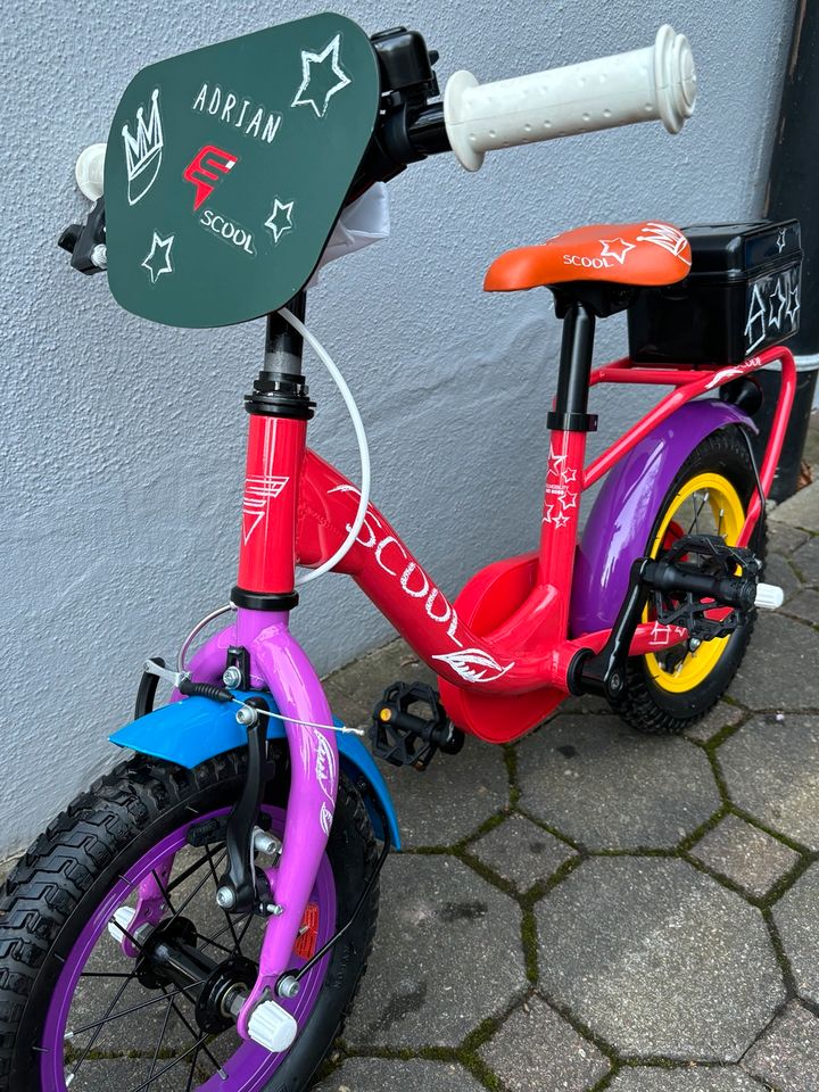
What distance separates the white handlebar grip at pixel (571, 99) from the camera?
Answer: Roughly 58.0cm
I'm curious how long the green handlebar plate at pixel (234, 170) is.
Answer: Roughly 17.5cm
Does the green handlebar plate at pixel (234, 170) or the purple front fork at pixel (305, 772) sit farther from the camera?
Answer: The purple front fork
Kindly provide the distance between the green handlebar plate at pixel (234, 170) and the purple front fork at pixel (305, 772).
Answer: Roughly 32.3cm
